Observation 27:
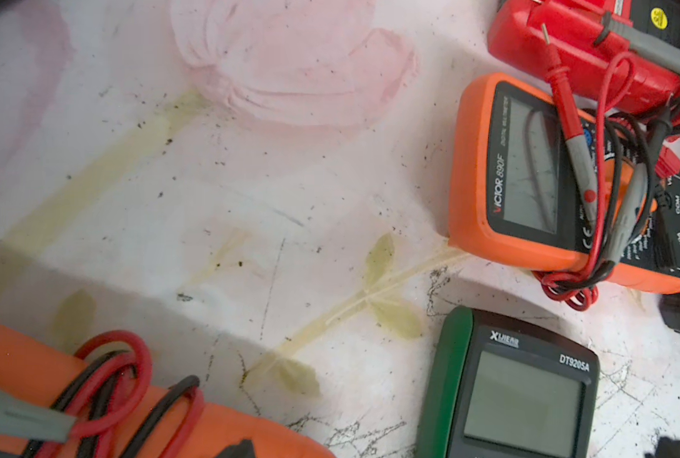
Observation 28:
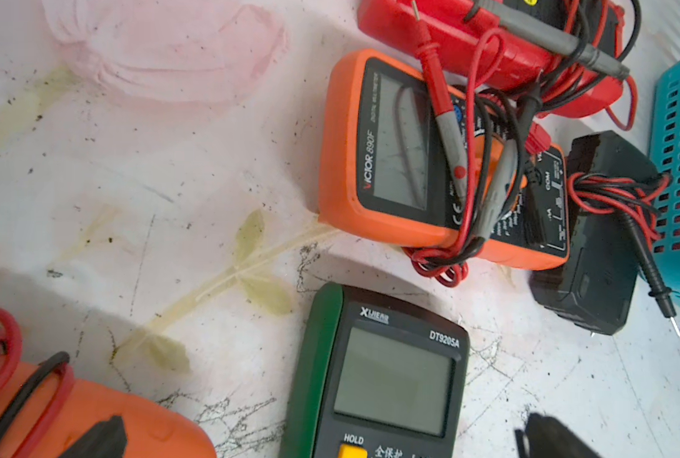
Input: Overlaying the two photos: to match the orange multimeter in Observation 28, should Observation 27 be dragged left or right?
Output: Left.
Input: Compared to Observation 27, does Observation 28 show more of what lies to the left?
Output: No.
